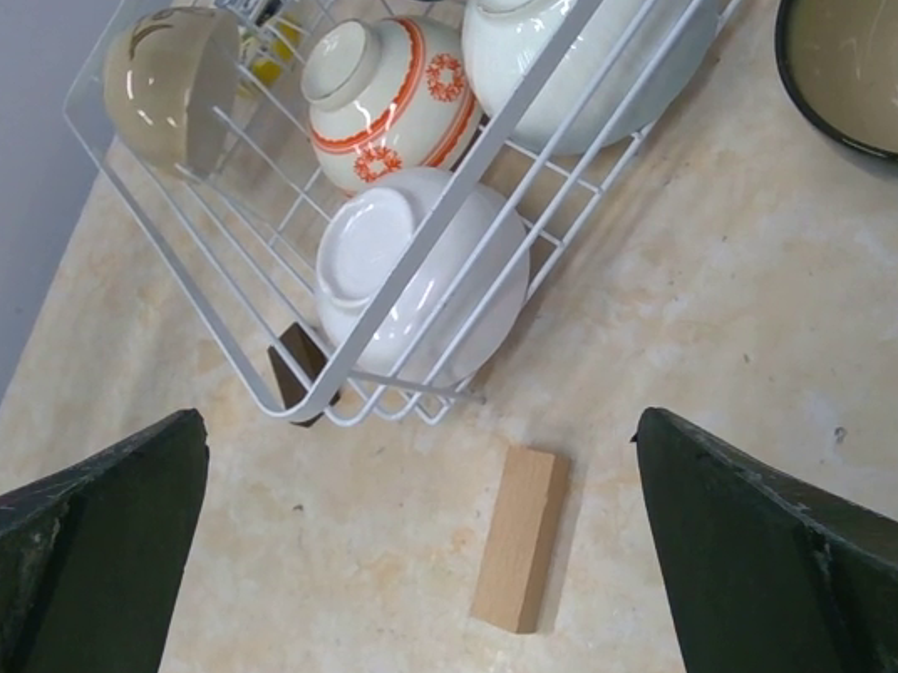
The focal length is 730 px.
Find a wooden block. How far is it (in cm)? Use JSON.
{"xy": [506, 603], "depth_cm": 30.1}
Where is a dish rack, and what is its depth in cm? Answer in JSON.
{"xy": [250, 226], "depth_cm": 51.0}
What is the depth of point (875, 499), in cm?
24.5
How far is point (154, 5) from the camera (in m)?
0.800
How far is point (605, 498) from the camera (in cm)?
30.4
